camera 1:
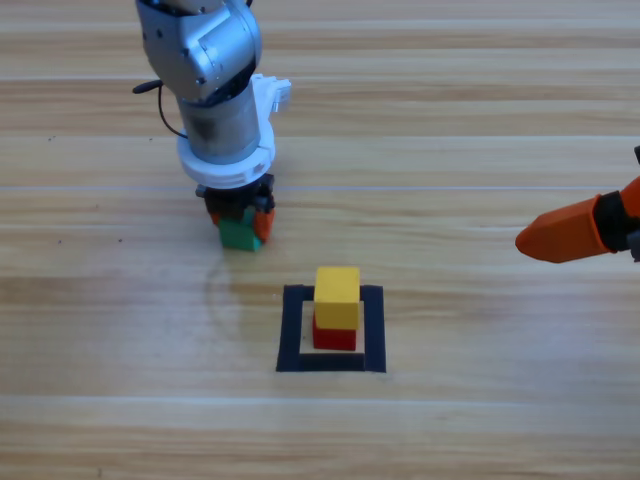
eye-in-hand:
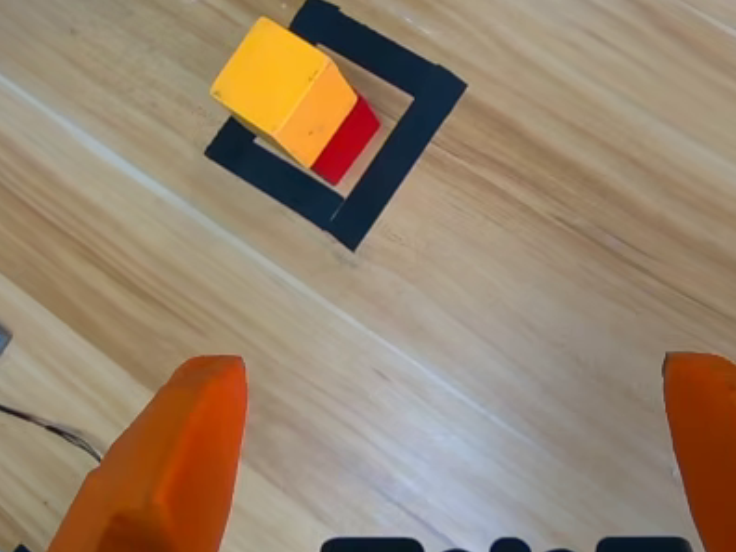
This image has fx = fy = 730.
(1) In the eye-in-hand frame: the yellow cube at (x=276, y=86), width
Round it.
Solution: around 5 centimeters
